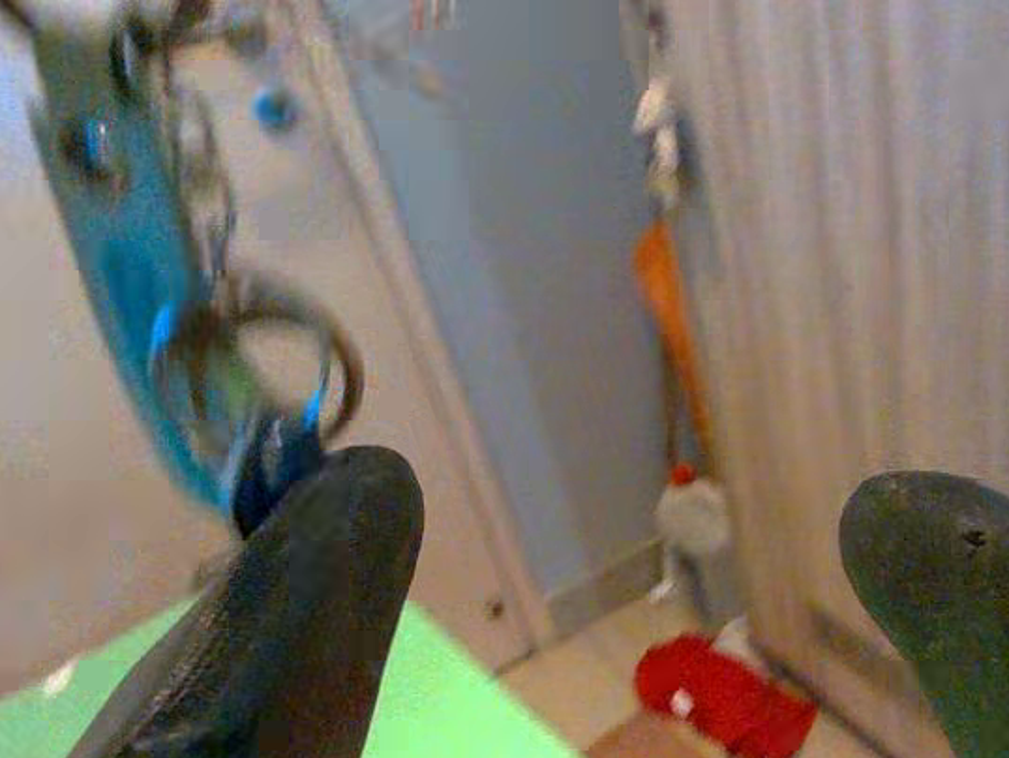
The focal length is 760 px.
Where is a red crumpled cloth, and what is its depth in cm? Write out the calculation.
Pixel: (726, 698)
Endpoints: (644, 655), (803, 744)
Apparent size = √((803 − 644)² + (744 − 655)²) = 182 px
True size ≈ 26.5 cm
Distance from the camera = focal length × true size ÷ apparent size = 760 × 26.5 ÷ 182 = 110.7 cm
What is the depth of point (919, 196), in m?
0.51
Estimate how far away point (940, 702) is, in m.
0.09
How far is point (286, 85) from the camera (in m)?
0.88
